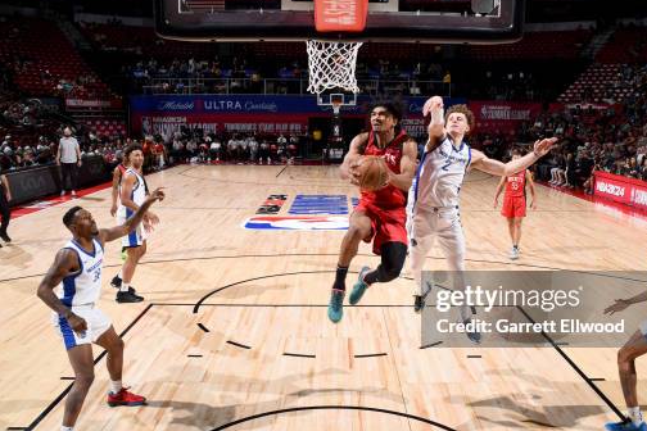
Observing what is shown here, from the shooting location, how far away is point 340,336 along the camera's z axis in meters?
6.22

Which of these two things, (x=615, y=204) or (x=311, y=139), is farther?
(x=311, y=139)

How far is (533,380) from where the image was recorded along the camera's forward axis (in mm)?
5157

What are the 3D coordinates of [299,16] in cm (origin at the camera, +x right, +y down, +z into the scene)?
(-33, -280, 863)

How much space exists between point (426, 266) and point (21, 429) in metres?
5.98

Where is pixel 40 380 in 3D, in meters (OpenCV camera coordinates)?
(-2.36, 1.38, 5.20)

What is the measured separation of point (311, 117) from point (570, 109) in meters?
11.0

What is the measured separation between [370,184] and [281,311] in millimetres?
3204

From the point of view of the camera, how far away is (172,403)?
478 centimetres

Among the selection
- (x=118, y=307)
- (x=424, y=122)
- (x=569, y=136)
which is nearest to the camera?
(x=118, y=307)

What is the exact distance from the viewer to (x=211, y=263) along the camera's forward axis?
9327 millimetres

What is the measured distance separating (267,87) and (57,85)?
8975mm

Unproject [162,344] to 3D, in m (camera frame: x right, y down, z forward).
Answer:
(-1.58, 1.27, 6.05)

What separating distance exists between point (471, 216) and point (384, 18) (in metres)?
6.62

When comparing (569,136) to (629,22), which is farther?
(629,22)

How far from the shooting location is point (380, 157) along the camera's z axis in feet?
14.9

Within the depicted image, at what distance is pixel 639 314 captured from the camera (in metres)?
6.97

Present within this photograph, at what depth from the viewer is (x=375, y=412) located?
15.0 feet

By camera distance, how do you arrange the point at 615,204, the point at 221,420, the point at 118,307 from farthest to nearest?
the point at 615,204, the point at 118,307, the point at 221,420

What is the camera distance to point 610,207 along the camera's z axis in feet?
50.0

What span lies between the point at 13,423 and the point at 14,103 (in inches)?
854

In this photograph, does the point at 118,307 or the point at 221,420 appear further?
the point at 118,307

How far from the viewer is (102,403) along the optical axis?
479 centimetres
